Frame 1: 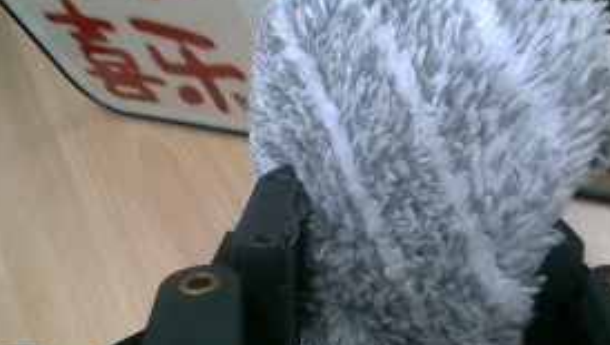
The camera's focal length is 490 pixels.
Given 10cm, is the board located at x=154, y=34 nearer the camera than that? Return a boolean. False
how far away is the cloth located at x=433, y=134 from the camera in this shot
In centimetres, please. 7.8
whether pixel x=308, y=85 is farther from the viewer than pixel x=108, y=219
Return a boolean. False
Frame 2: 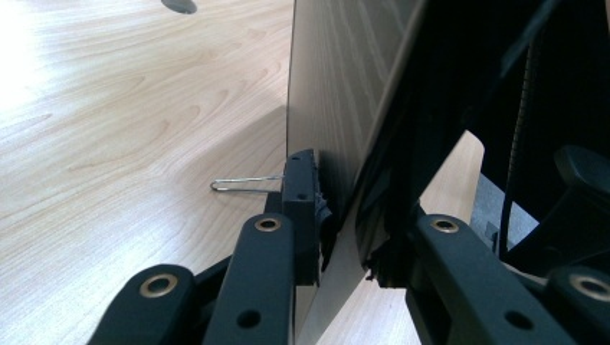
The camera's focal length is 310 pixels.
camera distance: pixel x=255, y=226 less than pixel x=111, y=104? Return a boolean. True
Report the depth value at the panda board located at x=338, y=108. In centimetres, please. 8.7
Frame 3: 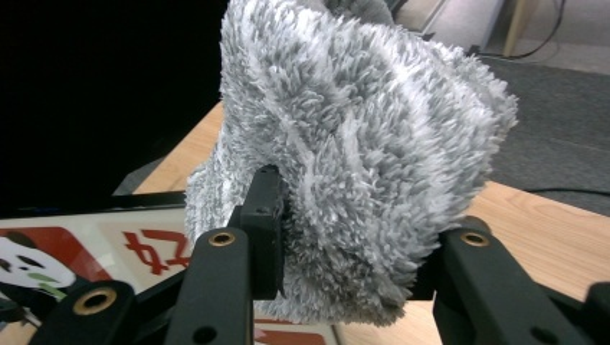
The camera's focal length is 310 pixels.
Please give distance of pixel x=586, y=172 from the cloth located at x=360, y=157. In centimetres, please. 134.4
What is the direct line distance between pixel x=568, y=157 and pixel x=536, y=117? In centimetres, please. 20.7
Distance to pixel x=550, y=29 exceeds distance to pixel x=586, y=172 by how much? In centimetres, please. 36.3
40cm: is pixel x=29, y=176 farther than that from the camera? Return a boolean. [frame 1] False
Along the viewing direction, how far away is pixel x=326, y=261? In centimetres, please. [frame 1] 8.8
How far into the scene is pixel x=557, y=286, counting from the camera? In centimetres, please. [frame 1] 7.3
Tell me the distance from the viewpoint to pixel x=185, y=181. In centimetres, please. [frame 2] 28.7
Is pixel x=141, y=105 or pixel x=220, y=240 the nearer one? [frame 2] pixel x=220, y=240
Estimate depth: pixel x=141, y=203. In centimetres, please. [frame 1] 25.1
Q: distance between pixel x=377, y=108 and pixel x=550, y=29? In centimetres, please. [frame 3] 184.0
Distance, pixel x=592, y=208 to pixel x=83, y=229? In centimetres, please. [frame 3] 130.1
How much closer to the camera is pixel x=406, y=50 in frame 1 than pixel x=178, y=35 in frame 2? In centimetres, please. 32.4
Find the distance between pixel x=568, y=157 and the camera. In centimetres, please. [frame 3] 108.2
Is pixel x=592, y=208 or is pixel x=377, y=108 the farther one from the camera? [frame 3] pixel x=592, y=208
